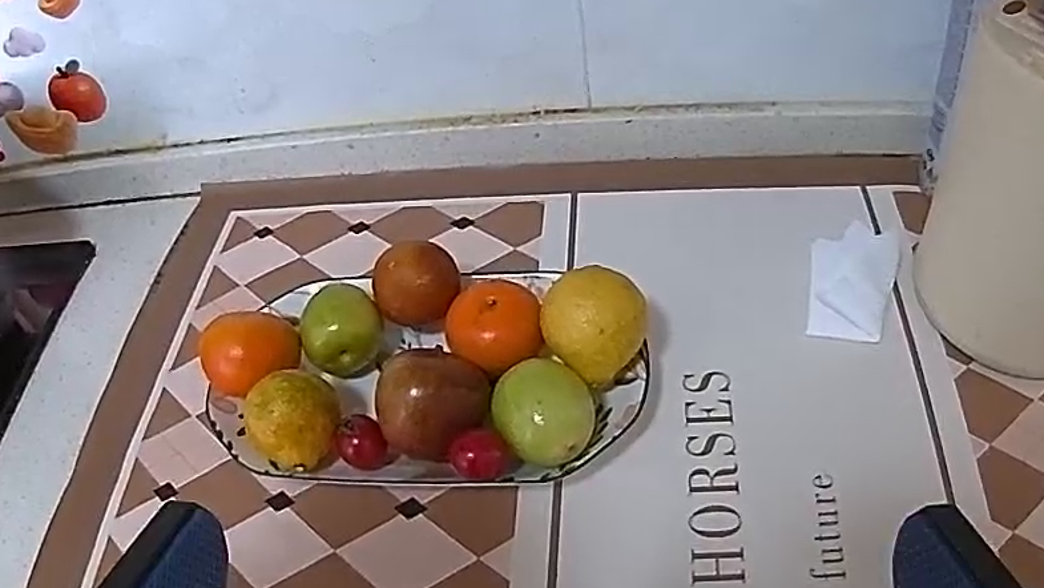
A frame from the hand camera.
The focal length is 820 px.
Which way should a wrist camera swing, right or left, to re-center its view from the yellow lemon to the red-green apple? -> Left
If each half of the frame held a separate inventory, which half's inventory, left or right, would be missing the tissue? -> Left
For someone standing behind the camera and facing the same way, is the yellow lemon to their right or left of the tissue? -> Left
